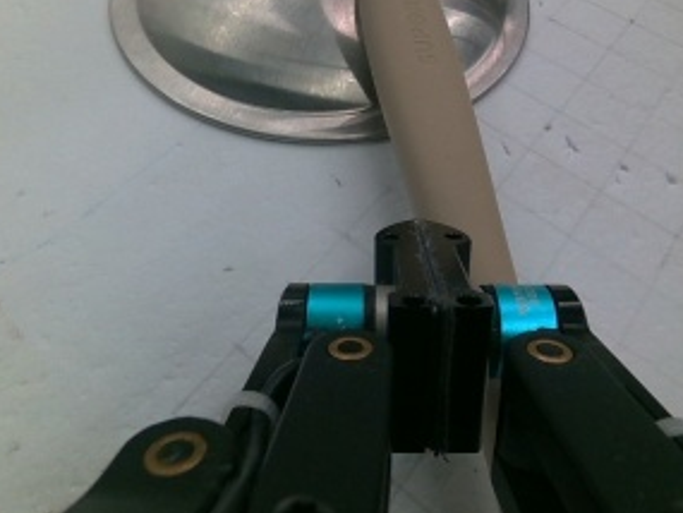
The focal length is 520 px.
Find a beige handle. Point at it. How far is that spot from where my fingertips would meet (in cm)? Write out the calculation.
Where the fingertips would meet: pixel (414, 270), depth ≈ 11.2 cm
Beige handle: pixel (413, 61), depth ≈ 12.8 cm
Forward = object depth − fingertip depth = 12.8 − 11.2 = 1.6 cm
Right of the fingertips ≈ 0.1 cm
Down from the fingertips ≈ -5.1 cm
Straight-line distance = √(forward² + right² + down²) = √(1.6² + 0.1² + (-5.1)²) = 5.3 cm
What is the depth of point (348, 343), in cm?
6.8
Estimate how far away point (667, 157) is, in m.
0.16
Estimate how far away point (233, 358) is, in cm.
11.9
